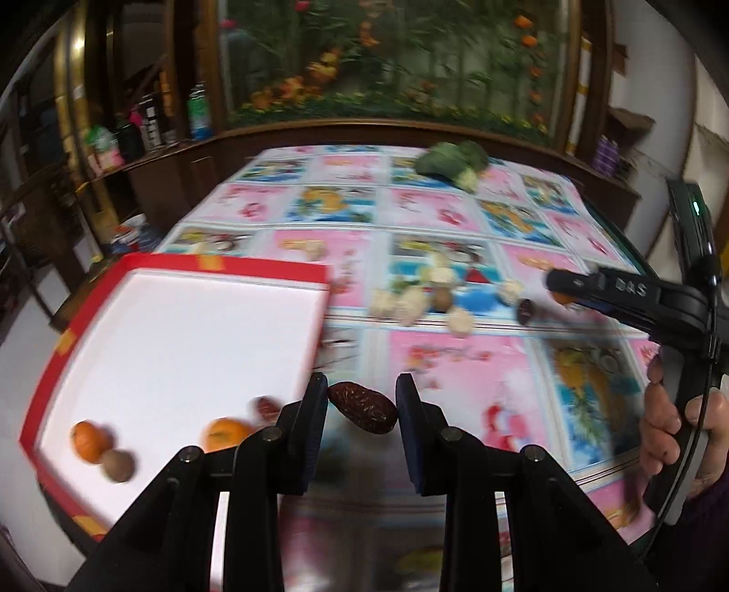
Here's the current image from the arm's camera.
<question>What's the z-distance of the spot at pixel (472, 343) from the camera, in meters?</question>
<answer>0.219 meters.</answer>
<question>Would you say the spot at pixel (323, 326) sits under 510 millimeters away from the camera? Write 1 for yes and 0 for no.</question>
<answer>1</answer>
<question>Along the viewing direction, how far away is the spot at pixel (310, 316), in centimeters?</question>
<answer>23.2 centimeters.</answer>
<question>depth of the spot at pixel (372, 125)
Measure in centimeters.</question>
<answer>106.9 centimeters.</answer>
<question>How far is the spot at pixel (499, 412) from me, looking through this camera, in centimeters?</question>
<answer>17.5 centimeters.</answer>
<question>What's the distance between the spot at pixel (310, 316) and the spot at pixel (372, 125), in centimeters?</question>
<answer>118.2 centimeters.</answer>
